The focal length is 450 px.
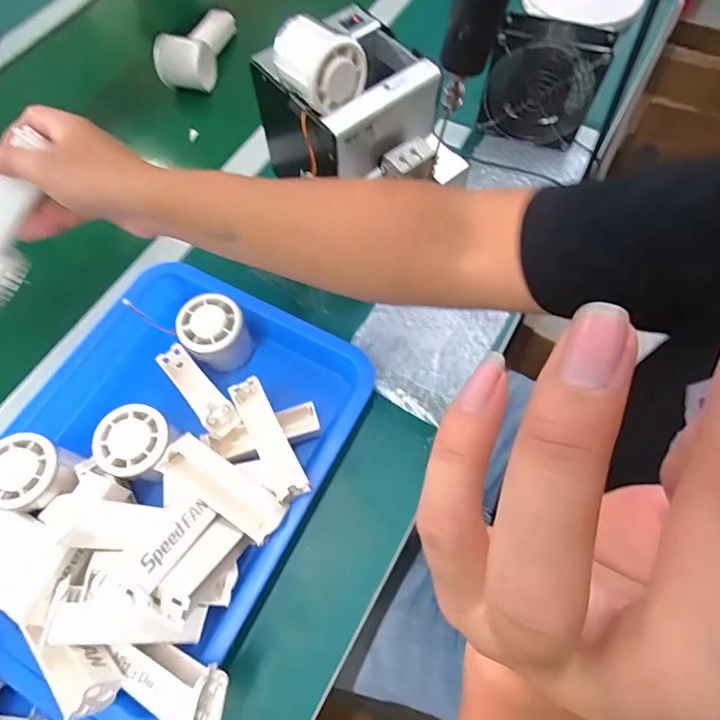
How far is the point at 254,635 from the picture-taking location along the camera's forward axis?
356 mm

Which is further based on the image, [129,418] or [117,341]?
[117,341]

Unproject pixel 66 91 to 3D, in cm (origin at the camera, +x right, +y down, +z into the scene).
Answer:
(-87.4, -79.8, 133.8)

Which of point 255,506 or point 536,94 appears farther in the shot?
point 536,94

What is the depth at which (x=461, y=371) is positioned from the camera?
44.1 centimetres

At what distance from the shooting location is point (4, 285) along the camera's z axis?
0.37 m

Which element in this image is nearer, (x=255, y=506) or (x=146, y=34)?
(x=255, y=506)

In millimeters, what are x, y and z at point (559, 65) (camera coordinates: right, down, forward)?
(206, -304, 464)

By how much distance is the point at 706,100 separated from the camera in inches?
45.52

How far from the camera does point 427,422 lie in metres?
0.42

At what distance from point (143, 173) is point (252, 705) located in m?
0.40

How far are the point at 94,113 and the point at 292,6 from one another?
94.4cm

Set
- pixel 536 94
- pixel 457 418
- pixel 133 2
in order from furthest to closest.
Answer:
pixel 133 2
pixel 536 94
pixel 457 418

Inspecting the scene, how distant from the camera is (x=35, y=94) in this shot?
127.6cm

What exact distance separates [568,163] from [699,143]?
0.97 m

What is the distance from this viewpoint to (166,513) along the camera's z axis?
35.4cm

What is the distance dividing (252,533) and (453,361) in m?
0.24

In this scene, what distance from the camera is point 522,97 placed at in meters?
0.51

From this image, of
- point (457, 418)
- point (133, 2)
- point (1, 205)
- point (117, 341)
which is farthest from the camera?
point (133, 2)

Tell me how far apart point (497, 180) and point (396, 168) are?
0.17 meters

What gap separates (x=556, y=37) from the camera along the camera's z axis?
1.475ft

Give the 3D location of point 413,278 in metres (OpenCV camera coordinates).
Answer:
(0.037, -0.056, 0.309)

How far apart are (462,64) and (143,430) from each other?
14.23 inches
